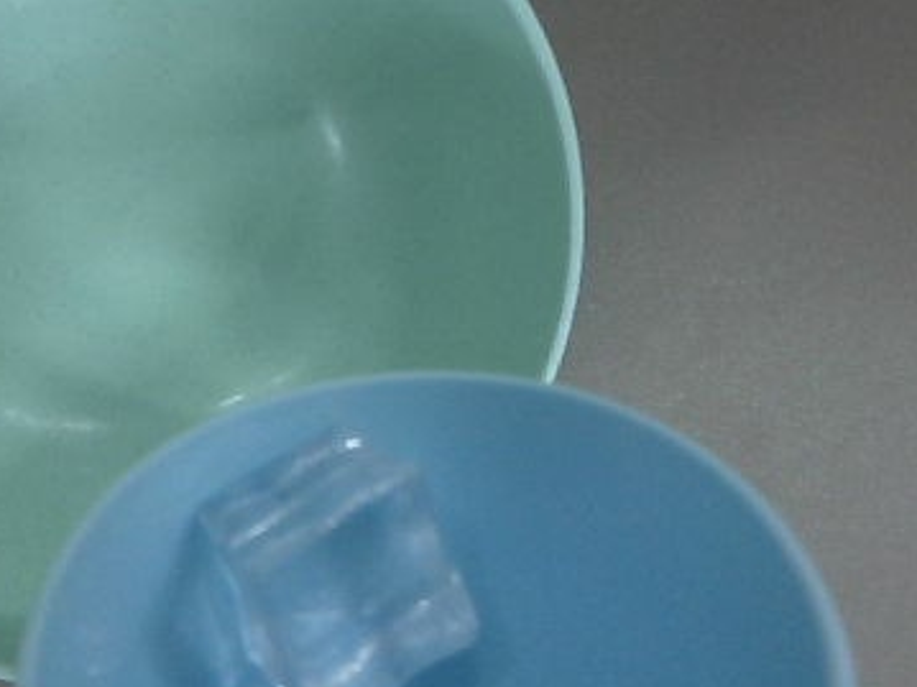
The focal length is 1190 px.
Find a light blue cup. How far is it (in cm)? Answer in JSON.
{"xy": [665, 632], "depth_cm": 16.0}
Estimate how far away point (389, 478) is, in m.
0.165
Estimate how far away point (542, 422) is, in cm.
16.7
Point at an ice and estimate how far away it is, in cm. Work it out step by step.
Position in the image: (351, 596)
Edge pixels: (240, 642), (443, 541)
Apparent size = √((443 - 240)² + (642 - 541)²) = 227 px
Actual size ≈ 3.1 cm
Distance = focal length × actual size / apparent size = 1190 × 3.1 / 227 = 16.3 cm
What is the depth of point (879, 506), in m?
0.290
